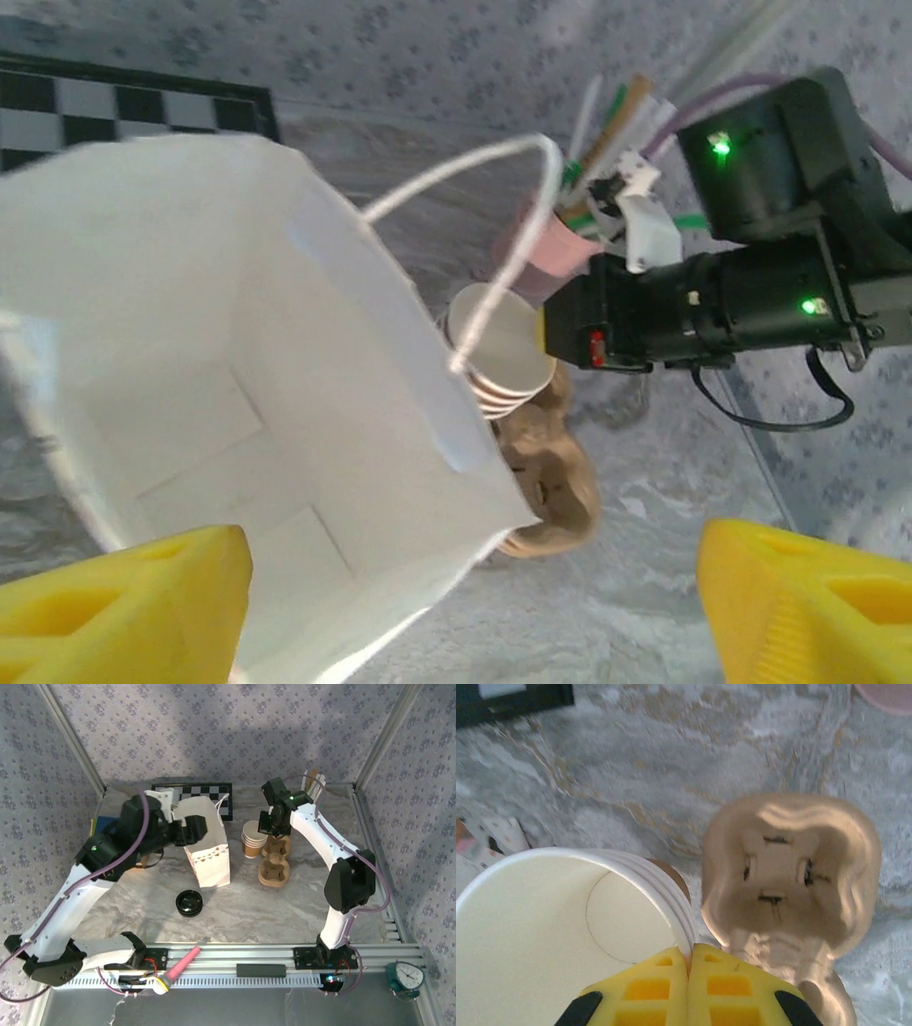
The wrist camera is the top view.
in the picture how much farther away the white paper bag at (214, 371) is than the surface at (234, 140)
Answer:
Around 215mm, I think.
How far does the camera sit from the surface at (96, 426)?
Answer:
The surface at (96, 426) sits about 403mm away.
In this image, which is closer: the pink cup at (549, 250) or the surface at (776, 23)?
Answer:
The pink cup at (549, 250) is closer to the camera.
